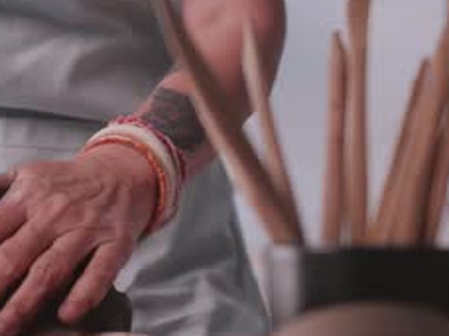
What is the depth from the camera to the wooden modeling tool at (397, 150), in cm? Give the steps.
Opposite edges: (429, 59), (374, 241)
True size parallel to the image plane ≈ 8.1 cm
Size in the image = sqrt((429 - 374)^2 + (241 - 59)^2) = 190 px
Focal length ≈ 1180 px
Depth = focal length * true size / size in the image = 1180 * 8.1 / 190 = 50.3 cm
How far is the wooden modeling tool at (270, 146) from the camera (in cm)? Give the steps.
Opposite edges: (245, 23), (297, 240)
True size parallel to the image plane ≈ 9.6 cm
Size in the image = sqrt((297 - 245)^2 + (240 - 23)^2) = 223 px
Depth = focal length * true size / size in the image = 1180 * 9.6 / 223 = 50.8 cm
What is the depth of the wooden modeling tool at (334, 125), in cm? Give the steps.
Opposite edges: (334, 31), (332, 245)
True size parallel to the image plane ≈ 9.0 cm
Size in the image = sqrt((334 - 332)^2 + (245 - 31)^2) = 214 px
Depth = focal length * true size / size in the image = 1180 * 9.0 / 214 = 49.6 cm
